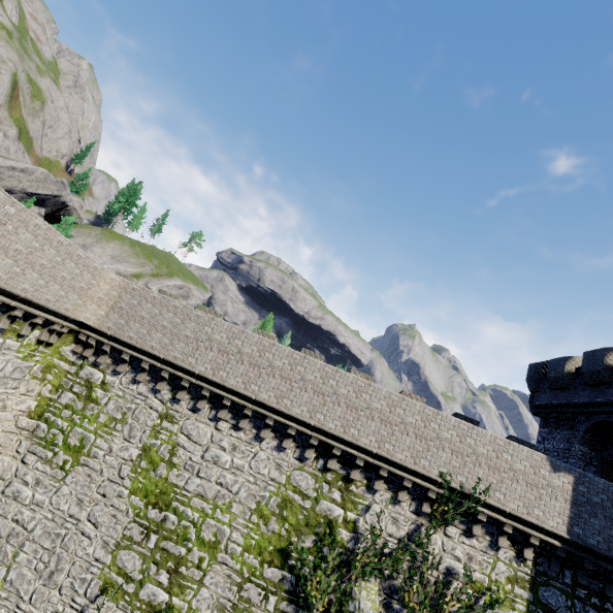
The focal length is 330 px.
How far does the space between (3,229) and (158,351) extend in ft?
22.4

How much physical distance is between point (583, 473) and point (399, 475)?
732cm

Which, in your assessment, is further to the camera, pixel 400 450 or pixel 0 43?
pixel 0 43

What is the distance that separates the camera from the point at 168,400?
1433 cm

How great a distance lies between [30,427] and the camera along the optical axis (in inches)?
546

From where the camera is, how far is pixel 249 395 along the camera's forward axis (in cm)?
1395

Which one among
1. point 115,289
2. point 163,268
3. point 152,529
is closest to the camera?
point 152,529

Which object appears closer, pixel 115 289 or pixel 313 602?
pixel 313 602

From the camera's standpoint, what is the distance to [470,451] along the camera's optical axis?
1355cm

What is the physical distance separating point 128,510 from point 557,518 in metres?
16.6

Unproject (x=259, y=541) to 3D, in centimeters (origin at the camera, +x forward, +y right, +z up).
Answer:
(1283, -183, -904)

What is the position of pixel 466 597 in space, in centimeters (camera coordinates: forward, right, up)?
(1215, 576, -1046)

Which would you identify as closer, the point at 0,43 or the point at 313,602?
the point at 313,602

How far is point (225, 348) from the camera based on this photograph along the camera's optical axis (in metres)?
14.6

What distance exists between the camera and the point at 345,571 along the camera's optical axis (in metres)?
12.6

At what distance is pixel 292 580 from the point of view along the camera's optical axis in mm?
12468

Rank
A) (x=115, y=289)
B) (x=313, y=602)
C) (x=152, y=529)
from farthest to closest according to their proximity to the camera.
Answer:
(x=115, y=289) > (x=152, y=529) > (x=313, y=602)

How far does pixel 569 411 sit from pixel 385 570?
534 inches

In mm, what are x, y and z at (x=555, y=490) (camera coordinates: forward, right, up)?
(13185, 9732, -7210)

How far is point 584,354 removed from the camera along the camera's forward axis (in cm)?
1802

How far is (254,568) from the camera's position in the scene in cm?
1256

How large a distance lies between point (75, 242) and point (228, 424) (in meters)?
48.8

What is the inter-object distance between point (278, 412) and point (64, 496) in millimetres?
9030
